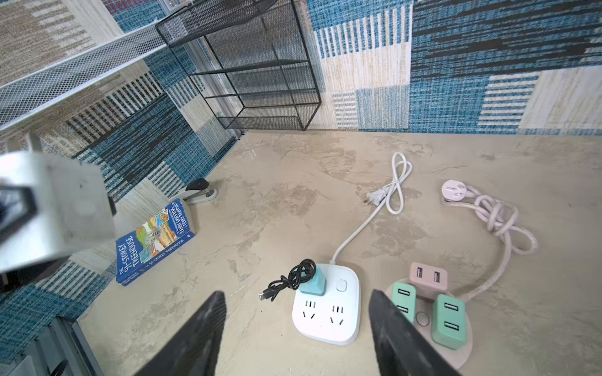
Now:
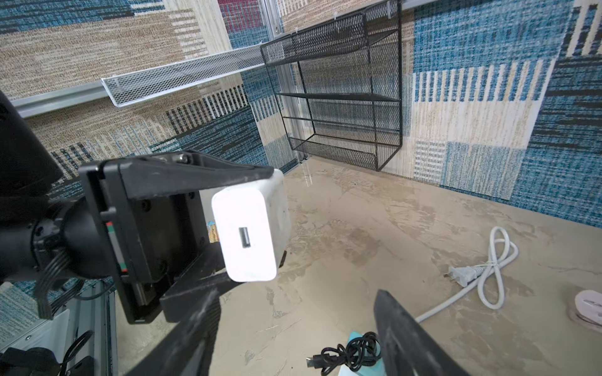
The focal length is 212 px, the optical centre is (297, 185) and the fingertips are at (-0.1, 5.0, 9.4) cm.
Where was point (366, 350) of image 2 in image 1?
[303, 273]
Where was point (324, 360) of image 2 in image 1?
[272, 291]
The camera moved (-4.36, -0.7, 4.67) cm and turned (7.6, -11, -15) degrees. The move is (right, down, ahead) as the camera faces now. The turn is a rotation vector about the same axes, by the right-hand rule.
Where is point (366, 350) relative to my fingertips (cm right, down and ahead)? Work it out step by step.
Match in image 1: (303, 273)
Lens distortion: small
With the camera's turn undone = (303, 273) rotated by (-7.6, 11, 15) degrees = (317, 313)
Disparity in x = 317 - 366 = -49 px
Pixels from centre = 317 - 297 = 20 px
Depth = (focal length × move right - pixels from centre × move ahead) / disparity = (212 × (-4.36) - 20 × 4.67) / (-49) = (-924.32 - 93.4) / (-49) = -1017.72 / (-49) = 20.8 cm
Right of the camera ≈ 6.7 cm
Down from the camera ≈ 15.2 cm
Offset = (right, down, depth) - fingertips = (6.7, 15.2, 20.8) - (-0.1, 5.0, 9.4) = (6.8, 10.2, 11.4) cm
Between the fingers? no
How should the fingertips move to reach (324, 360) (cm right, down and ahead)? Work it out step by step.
Match in image 1: (272, 291)
Lens distortion: small
With the camera's turn undone = (272, 291) rotated by (-7.6, 11, 15) degrees = (280, 321)
Disparity in x = 280 - 324 = -44 px
Pixels from centre = 280 - 297 = -17 px
Depth = (focal length × move right - pixels from centre × move ahead) / disparity = (212 × (-4.36) - (-17) × 4.67) / (-44) = (-924.32 - (-79.39)) / (-44) = -844.93 / (-44) = 19.2 cm
Right of the camera ≈ 2.4 cm
Down from the camera ≈ 14.9 cm
Offset = (right, down, depth) - fingertips = (2.4, 14.9, 19.2) - (-0.1, 5.0, 9.4) = (2.5, 9.9, 9.8) cm
Between the fingers? no
